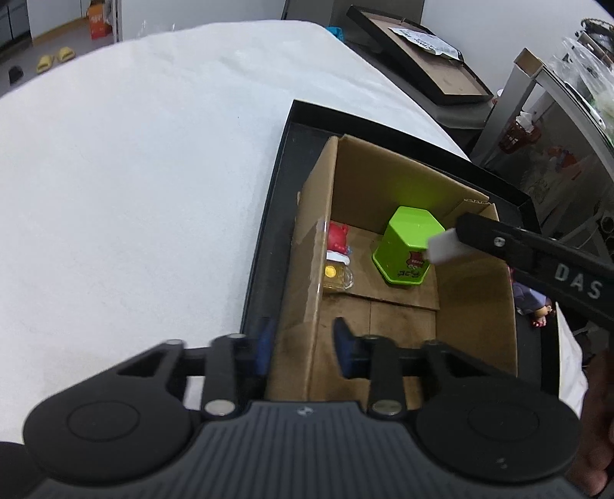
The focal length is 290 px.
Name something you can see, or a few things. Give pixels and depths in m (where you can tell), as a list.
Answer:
- open cardboard box [476,306]: 0.204 m
- green hexagonal container [406,242]: 0.211 m
- black tray [268,230]

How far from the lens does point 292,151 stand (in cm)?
30.5

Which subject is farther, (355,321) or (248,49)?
(248,49)

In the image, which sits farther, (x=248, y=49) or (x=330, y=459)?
(x=248, y=49)

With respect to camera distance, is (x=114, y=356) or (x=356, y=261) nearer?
(x=114, y=356)

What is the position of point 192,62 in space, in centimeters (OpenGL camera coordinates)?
(-17.9, 31.2, -35.7)

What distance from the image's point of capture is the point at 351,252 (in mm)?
253

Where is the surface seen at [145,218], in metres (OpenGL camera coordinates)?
(-0.144, 0.034, -0.230)

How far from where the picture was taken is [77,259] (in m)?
0.195

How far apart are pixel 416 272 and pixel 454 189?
0.077 m

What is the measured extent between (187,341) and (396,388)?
17.4cm

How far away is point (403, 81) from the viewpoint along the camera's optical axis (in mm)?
534

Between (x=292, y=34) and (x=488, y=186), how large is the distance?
0.482 metres

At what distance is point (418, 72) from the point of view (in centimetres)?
49.5

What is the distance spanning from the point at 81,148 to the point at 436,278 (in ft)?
1.390

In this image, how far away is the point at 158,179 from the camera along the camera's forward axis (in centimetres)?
25.1

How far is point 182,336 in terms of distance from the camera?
0.647 ft

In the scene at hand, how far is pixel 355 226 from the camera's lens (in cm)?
26.5
